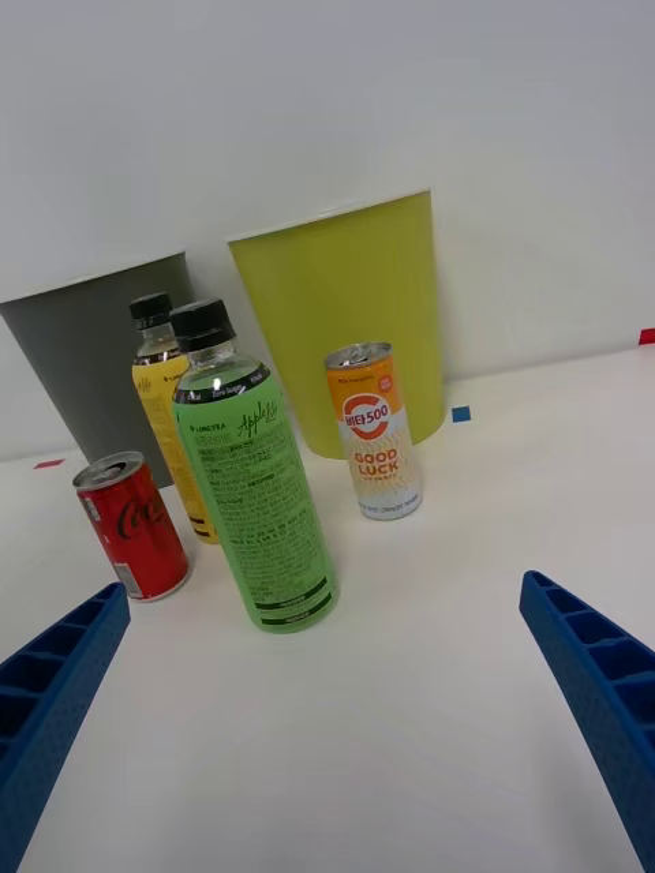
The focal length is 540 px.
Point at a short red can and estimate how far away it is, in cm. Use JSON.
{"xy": [134, 525], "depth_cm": 38.0}
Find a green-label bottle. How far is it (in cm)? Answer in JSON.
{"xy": [253, 484], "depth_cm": 29.4}
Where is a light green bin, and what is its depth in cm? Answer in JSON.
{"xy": [347, 315], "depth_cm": 46.7}
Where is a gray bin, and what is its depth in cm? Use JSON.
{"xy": [94, 340], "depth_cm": 50.4}
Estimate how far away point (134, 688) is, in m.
0.330
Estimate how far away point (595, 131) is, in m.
0.531
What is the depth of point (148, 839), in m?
0.245
